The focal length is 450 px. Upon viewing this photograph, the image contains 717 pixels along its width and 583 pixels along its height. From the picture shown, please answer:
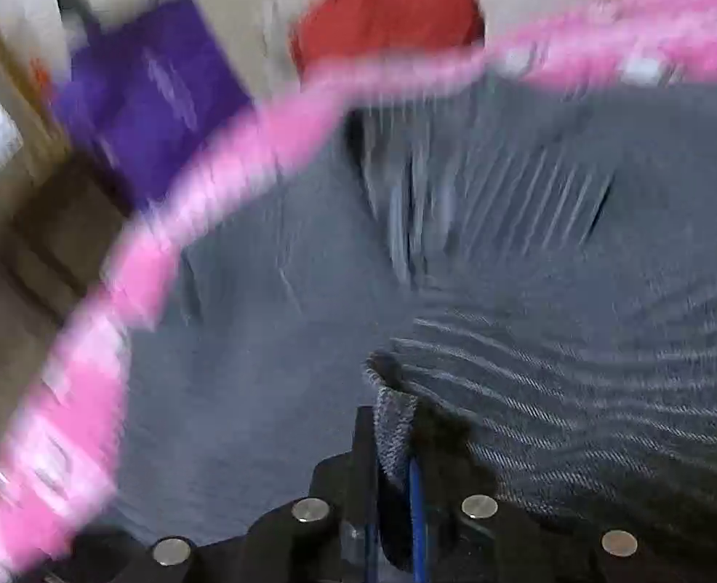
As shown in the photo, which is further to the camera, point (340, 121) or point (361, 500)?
point (340, 121)

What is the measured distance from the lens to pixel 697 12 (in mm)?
211

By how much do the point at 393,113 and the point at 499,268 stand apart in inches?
5.54

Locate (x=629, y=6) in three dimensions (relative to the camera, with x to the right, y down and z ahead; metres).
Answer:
(0.225, -0.246, 0.273)

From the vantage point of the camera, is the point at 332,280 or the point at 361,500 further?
the point at 332,280

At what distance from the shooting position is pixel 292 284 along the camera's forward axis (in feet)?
0.833

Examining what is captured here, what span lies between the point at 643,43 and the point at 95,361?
0.510m

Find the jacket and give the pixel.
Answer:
(632, 373)

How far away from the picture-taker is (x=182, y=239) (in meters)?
0.377

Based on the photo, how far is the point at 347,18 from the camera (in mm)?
701

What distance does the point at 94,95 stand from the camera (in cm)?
55.7

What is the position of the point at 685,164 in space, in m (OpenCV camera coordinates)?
(0.128, -0.052, 0.138)

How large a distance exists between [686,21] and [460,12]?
0.497m

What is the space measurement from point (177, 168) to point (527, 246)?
605 mm

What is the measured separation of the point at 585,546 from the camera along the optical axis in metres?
0.065

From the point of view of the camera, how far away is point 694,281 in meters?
0.125

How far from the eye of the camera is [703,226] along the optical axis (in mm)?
127

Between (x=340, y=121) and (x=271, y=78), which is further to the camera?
(x=271, y=78)
